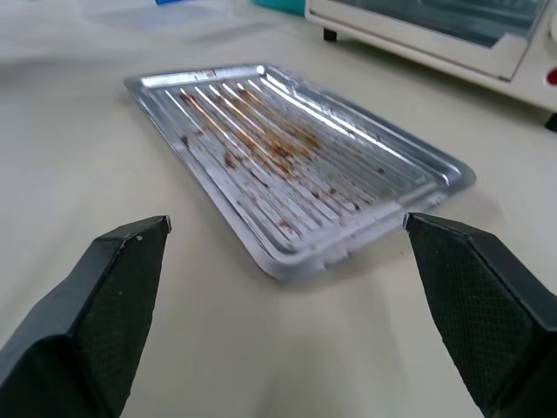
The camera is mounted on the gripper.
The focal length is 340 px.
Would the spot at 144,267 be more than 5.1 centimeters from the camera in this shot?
yes
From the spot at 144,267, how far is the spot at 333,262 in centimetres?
8.1
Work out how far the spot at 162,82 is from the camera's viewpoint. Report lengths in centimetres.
27.4
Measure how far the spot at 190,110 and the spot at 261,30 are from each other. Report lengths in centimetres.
27.6
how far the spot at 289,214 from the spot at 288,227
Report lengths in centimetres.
1.0
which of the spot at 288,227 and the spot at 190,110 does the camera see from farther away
spot at 190,110
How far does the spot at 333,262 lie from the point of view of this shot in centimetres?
13.9
